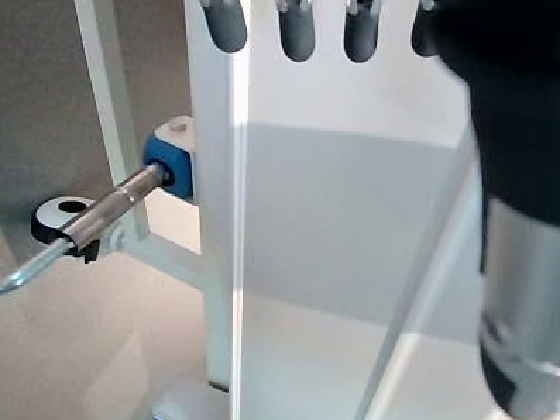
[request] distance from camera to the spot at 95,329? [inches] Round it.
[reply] 34 inches.
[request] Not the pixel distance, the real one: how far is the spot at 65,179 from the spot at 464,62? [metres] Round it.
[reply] 0.73 metres.
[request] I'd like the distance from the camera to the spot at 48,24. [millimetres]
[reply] 598 millimetres.
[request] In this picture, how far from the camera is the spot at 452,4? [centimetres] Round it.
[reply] 6 centimetres.
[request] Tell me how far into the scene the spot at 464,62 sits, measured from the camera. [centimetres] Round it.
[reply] 6 centimetres.
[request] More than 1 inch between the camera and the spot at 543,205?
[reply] Yes.
